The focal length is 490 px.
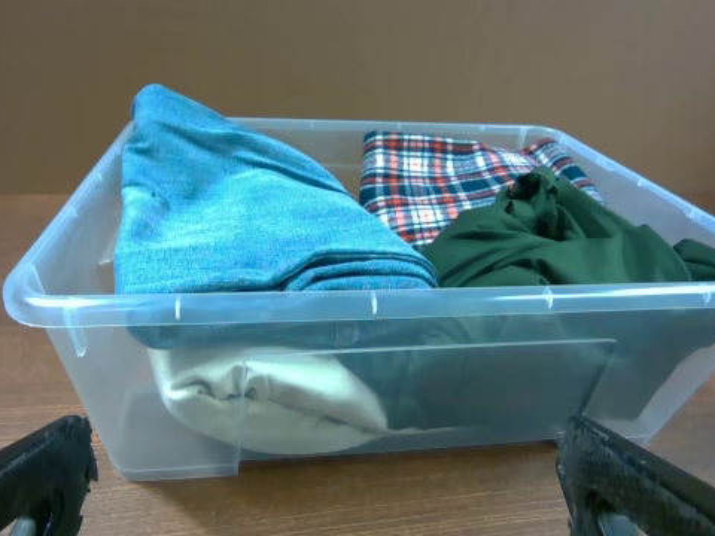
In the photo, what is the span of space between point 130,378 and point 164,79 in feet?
1.366

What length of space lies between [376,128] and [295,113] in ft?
0.584

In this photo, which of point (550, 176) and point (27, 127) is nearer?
point (550, 176)

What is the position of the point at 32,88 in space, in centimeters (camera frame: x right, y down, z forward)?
(-35.1, -19.4, 49.8)

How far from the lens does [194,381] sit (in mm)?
220

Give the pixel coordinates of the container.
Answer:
[60,291]

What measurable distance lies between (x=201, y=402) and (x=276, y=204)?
0.457 feet

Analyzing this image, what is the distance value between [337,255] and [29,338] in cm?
26.6

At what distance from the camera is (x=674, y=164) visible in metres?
0.712

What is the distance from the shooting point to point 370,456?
29.3 centimetres

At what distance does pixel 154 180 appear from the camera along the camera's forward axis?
31.7cm

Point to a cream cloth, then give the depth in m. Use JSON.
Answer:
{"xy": [268, 402], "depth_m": 0.231}

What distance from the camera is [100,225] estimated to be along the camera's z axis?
0.268m

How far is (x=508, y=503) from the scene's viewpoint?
27.5 cm

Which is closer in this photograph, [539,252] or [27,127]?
[539,252]

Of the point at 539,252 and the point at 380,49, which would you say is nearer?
the point at 539,252

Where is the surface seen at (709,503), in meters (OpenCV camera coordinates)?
(0.045, 0.030, 0.064)

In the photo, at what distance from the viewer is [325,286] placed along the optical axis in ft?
0.765

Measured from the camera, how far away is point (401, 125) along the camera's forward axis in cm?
42.9
